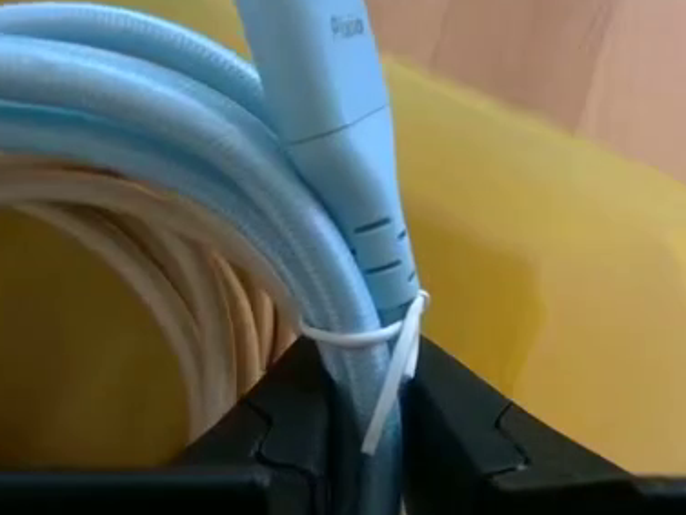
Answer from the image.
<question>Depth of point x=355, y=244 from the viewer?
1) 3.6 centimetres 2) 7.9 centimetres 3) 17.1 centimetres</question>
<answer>2</answer>
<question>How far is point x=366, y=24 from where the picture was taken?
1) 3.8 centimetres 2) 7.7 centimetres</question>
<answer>2</answer>
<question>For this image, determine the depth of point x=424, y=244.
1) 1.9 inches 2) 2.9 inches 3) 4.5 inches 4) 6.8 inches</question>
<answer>4</answer>
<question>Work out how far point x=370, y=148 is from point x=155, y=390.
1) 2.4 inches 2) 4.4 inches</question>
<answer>2</answer>
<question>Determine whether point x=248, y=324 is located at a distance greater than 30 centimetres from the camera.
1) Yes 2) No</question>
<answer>2</answer>
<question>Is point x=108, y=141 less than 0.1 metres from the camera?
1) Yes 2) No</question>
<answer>1</answer>
